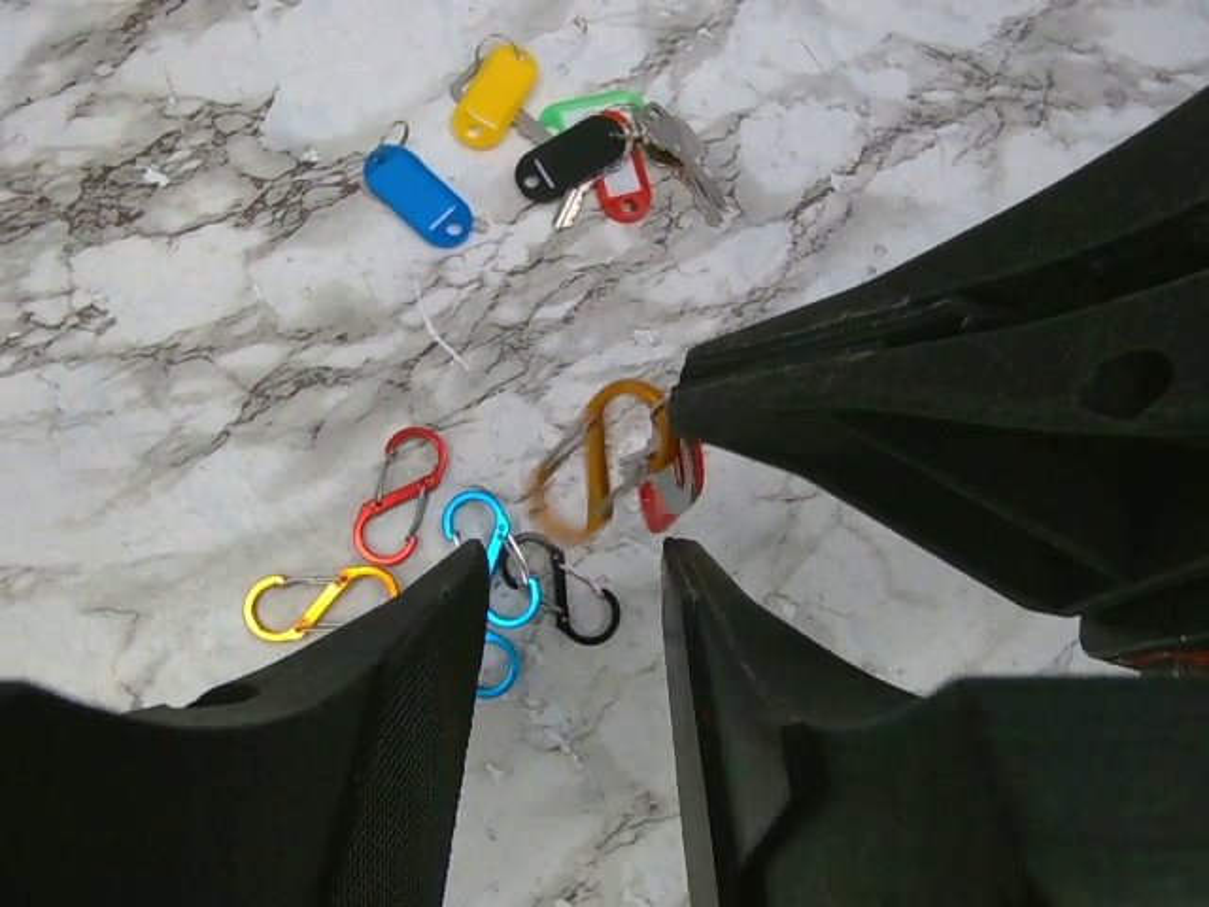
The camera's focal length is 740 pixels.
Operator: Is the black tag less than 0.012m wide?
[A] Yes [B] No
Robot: B
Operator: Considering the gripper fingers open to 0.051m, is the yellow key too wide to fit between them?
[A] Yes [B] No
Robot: B
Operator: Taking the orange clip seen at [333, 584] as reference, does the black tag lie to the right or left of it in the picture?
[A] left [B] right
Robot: B
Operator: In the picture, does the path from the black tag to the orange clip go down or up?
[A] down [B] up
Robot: A
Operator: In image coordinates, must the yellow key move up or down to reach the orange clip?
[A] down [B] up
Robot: A
